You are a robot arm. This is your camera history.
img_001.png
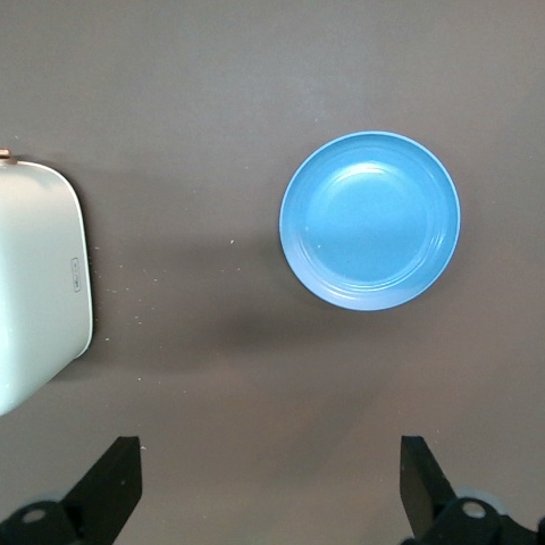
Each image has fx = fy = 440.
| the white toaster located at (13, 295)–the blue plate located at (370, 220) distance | 357 mm. |
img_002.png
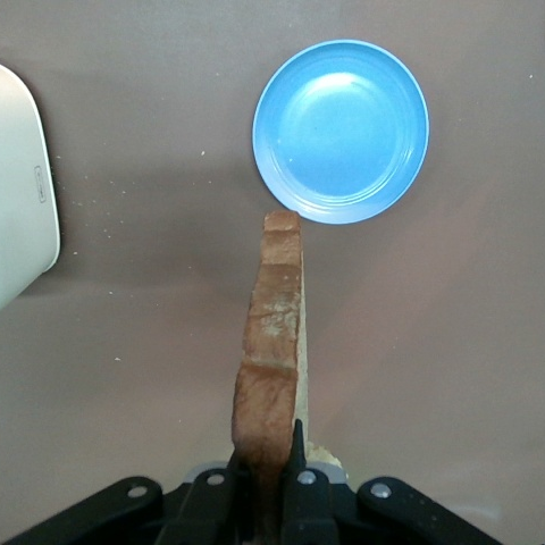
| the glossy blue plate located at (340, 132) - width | 199 mm. |
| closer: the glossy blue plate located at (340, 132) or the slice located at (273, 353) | The slice. |
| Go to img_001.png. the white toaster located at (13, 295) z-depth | 369 mm. |
